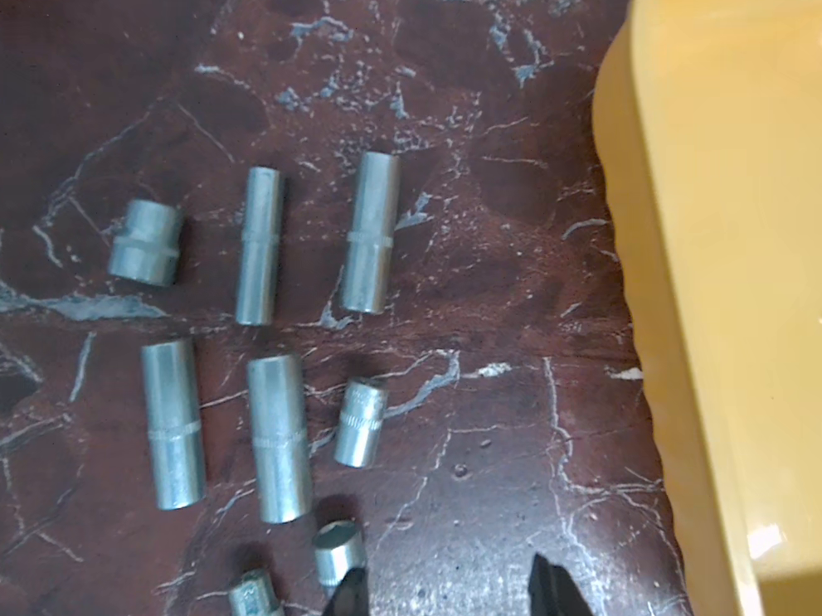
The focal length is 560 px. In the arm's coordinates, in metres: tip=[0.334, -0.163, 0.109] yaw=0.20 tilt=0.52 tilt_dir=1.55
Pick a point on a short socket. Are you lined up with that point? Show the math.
Short socket: at (148, 240)
Spot straight below the gripper: (419, 444)
Error right in the picture ≈ -0.082 m
Error up in the picture ≈ 0.063 m
Picture right, in the arm's axes = (cos(yaw), sin(yaw)) = (cos(0.20), sin(0.20)) = (0.980, 0.199)
Picture up, in the arm's axes = (-sin(yaw), cos(yaw)) = (-0.199, 0.980)
Move = error right · picture right + error up · picture up = -0.082 · (0.980, 0.199) + 0.063 · (-0.199, 0.980) = (-0.093, 0.045) m
New position = tip + move = (0.334, -0.163) + (-0.093, 0.045) = (0.241, -0.118) m
Distance to move = √((-0.093)² + 0.045²) = 0.103 m
Lined up (within 0.02 m)? 0.103 ≥ 0.02, so no
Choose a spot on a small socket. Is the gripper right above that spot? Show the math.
Small socket: at (363, 409)
Spot straight below the gripper: (419, 444)
Error right in the picture ≈ -0.019 m
Error up in the picture ≈ 0.014 m
Picture right, in the arm's axes = (cos(yaw), sin(yaw)) = (cos(0.20), sin(0.20)) = (0.980, 0.199)
Picture up, in the arm's axes = (-sin(yaw), cos(yaw)) = (-0.199, 0.980)
Move = error right · picture right + error up · picture up = -0.019 · (0.980, 0.199) + 0.014 · (-0.199, 0.980) = (-0.021, 0.010) m
New position = tip + move = (0.334, -0.163) + (-0.021, 0.010) = (0.313, -0.153) m
Distance to move = √((-0.021)² + 0.010²) = 0.023 m
Lined up (within 0.02 m)? 0.023 ≥ 0.02, so no
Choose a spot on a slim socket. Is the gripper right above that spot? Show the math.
Slim socket: at (280, 443)
Spot straight below the gripper: (419, 444)
Error right in the picture ≈ -0.044 m
Error up in the picture ≈ 0.005 m
Picture right, in the arm's axes = (cos(yaw), sin(yaw)) = (cos(0.20), sin(0.20)) = (0.980, 0.199)
Picture up, in the arm's axes = (-sin(yaw), cos(yaw)) = (-0.199, 0.980)
Move = error right · picture right + error up · picture up = -0.044 · (0.980, 0.199) + 0.005 · (-0.199, 0.980) = (-0.044, -0.004) m
New position = tip + move = (0.334, -0.163) + (-0.044, -0.004) = (0.290, -0.167) m
Distance to move = √((-0.044)² + (-0.004)²) = 0.044 m
Lined up (within 0.02 m)? 0.044 ≥ 0.02, so no
